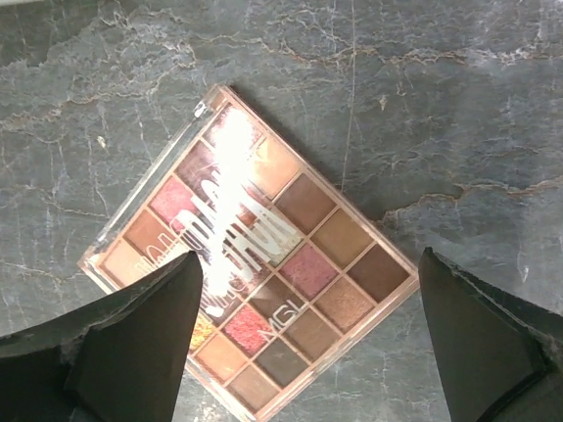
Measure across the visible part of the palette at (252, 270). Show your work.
Actual size: about 10.6 cm
Edges: (148, 171), (341, 355)
Size in pixels = sqrt((341 - 148)^2 + (355 - 171)^2) = 267 px
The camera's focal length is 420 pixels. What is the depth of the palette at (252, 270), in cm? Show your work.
Distance from the camera = focal length * actual size / size in pixels = 420 * 10.6 / 267 = 16.7 cm
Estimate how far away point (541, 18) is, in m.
0.140
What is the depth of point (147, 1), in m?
0.164
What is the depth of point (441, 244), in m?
0.162
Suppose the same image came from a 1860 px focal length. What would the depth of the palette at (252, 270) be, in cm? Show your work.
Distance from the camera = focal length * actual size / size in pixels = 1860 * 10.6 / 267 = 73.8 cm
